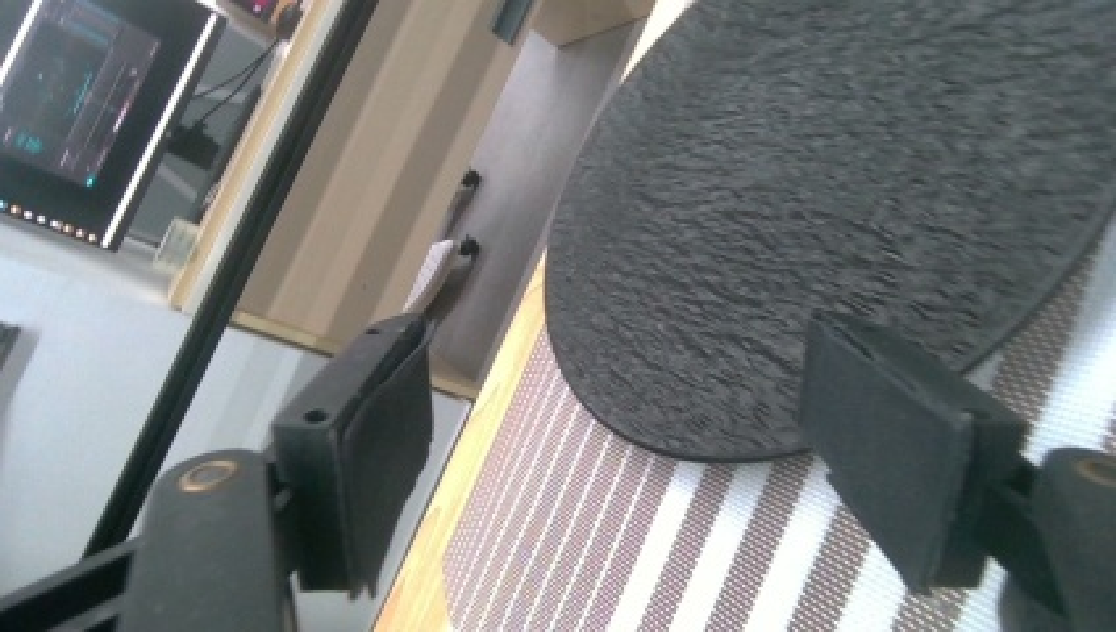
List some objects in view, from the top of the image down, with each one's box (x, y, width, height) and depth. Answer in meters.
black round mat: [547, 0, 569, 461], 0.162 m
black monitor: [0, 0, 224, 250], 1.227 m
striped placemat: [445, 229, 671, 403], 0.234 m

